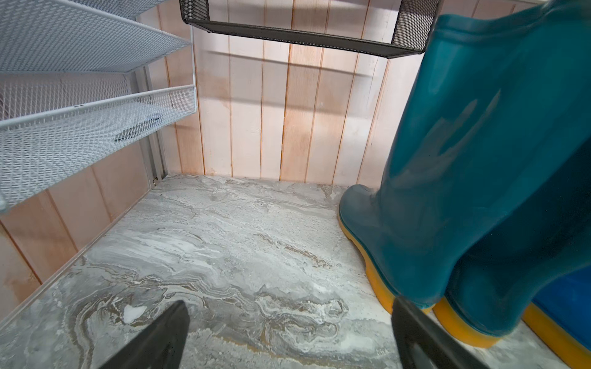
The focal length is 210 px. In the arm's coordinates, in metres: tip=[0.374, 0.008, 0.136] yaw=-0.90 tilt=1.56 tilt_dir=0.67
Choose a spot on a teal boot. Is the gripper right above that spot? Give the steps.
Teal boot: pixel (463, 160)
Going straight down, the gripper lands: below the picture
Gap right in the picture ≈ 0.131 m
Gap up in the picture ≈ 0.090 m
Picture right, in the arm's axes = (cos(yaw), sin(yaw)) = (cos(-0.90), sin(-0.90)) = (0.622, -0.783)
Picture up, in the arm's axes = (-sin(yaw), cos(yaw)) = (0.783, 0.622)
Move = gap right × picture right + gap up × picture up = 0.131 × (0.622, -0.783) + 0.090 × (0.783, 0.622) = (0.152, -0.047) m
Goal = tip + move = (0.374, 0.008) + (0.152, -0.047) = (0.526, -0.039) m
Length of the move = √(0.152² + (-0.047)²) = 0.159 m
Lined up (within 0.02 m)? 0.159 ≥ 0.02, so no
